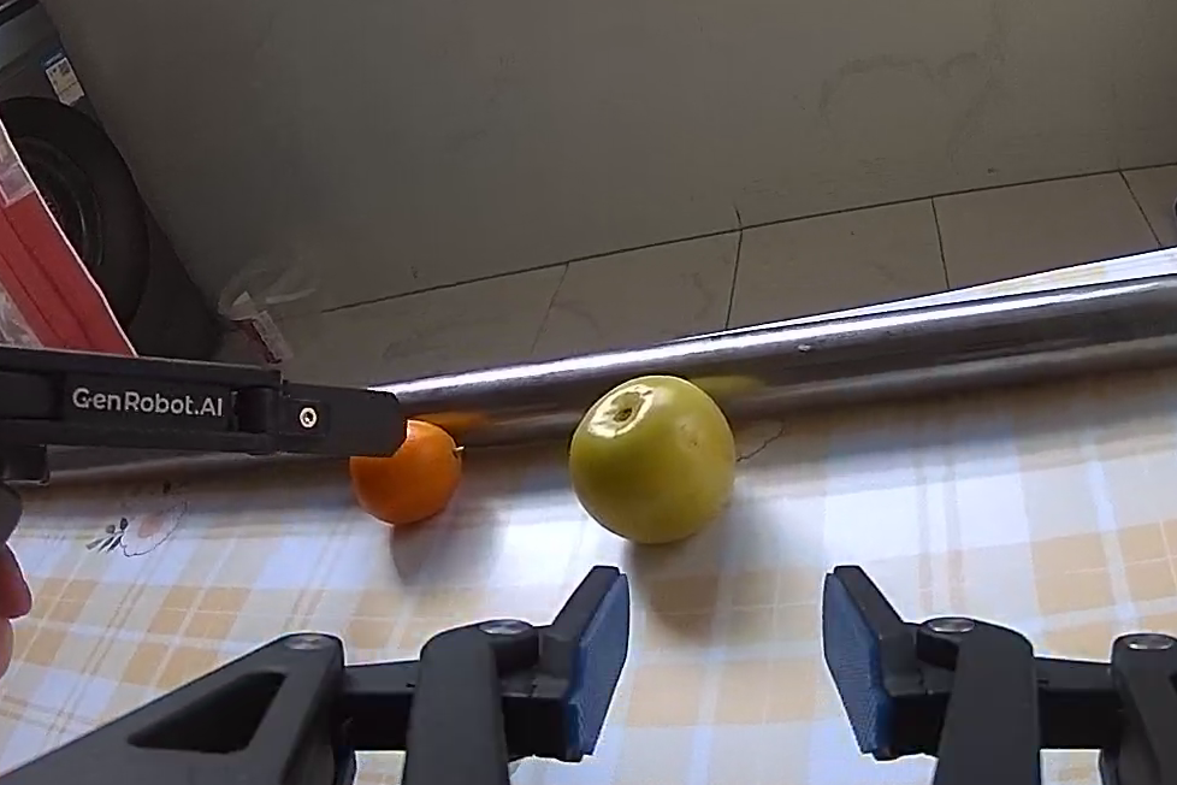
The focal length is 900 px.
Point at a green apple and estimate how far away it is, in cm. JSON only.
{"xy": [651, 460], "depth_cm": 24.2}
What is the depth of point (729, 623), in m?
0.23
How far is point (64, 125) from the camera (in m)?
1.21
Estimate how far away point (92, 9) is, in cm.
123.0
